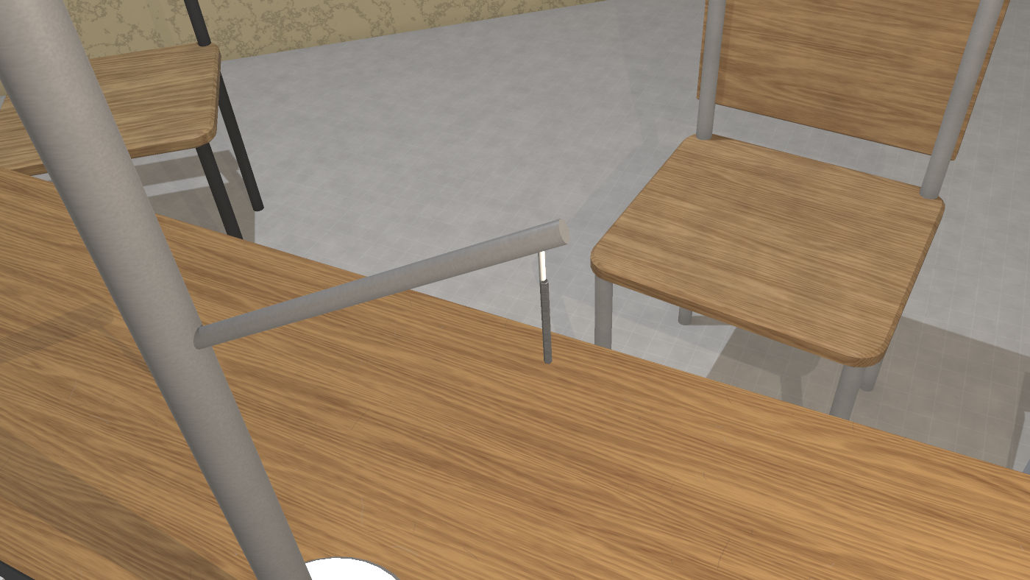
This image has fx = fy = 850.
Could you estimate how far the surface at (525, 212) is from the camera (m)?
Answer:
2.143 m.
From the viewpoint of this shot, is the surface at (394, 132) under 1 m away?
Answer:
Nope.
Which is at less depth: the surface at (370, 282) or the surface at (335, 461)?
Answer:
The surface at (370, 282).
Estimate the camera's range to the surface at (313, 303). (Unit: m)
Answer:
0.316 m.
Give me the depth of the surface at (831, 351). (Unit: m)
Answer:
1.131 m.
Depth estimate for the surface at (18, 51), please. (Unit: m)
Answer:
0.249 m.
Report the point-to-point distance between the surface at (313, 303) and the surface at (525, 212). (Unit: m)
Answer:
1.841 m.
